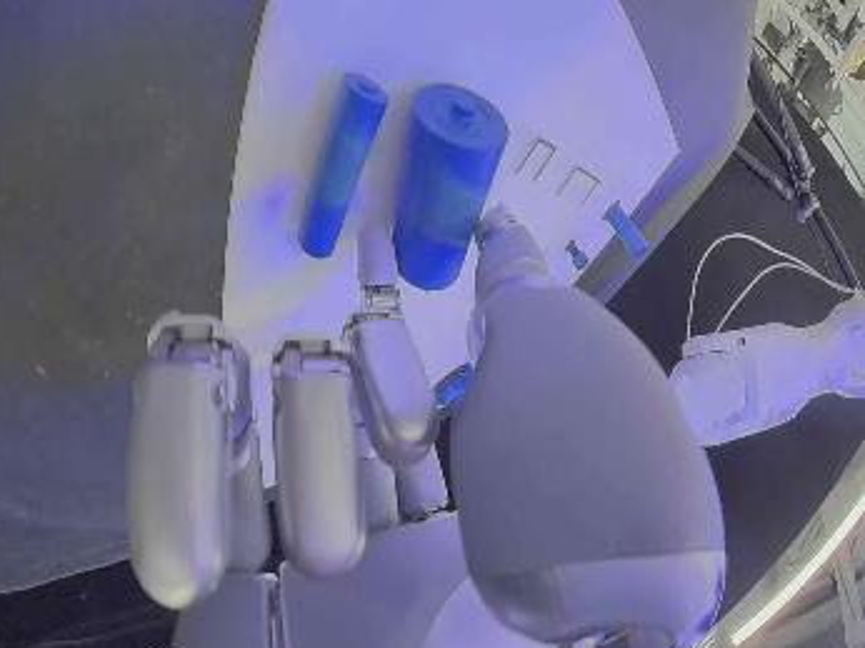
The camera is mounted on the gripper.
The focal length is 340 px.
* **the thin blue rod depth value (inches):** 3.6
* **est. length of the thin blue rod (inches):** 1.9
